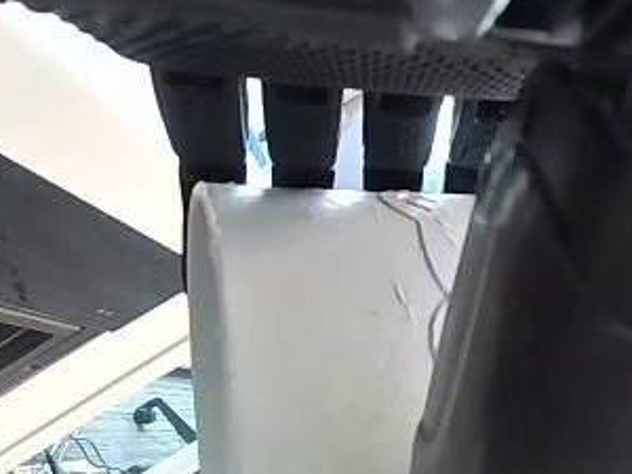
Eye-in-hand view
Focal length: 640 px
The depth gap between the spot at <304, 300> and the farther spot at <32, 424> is 54 cm.
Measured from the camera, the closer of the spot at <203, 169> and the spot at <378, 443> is the spot at <378, 443>.
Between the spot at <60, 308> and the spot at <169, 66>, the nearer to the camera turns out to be the spot at <169, 66>.
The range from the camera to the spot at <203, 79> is 11 cm.
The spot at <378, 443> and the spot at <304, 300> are 3 cm apart.
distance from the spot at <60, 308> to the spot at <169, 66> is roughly 44 cm
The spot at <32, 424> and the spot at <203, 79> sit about 61 cm from each other.
